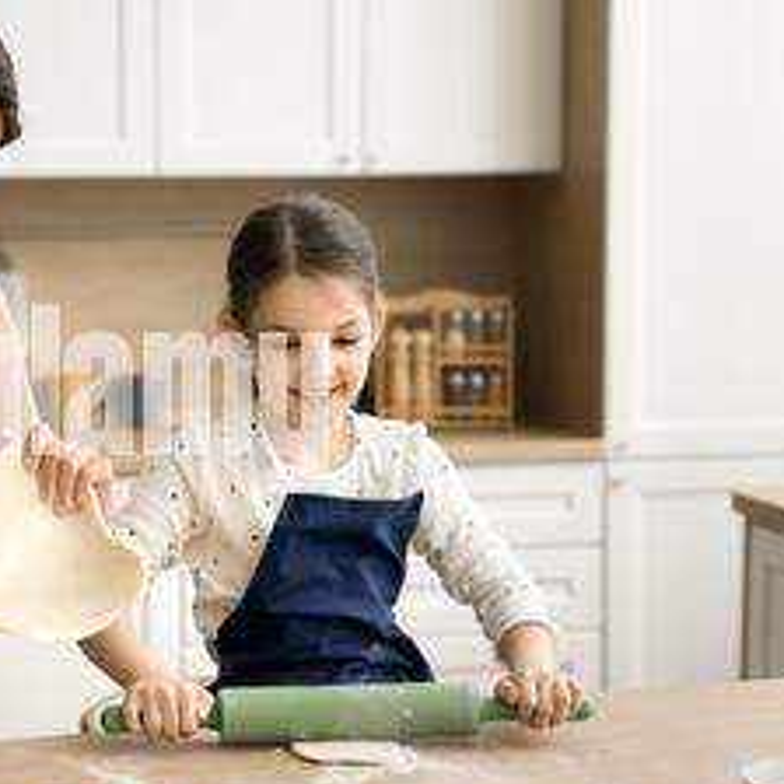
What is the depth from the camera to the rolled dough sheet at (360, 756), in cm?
163.5
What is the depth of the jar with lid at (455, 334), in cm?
390.8
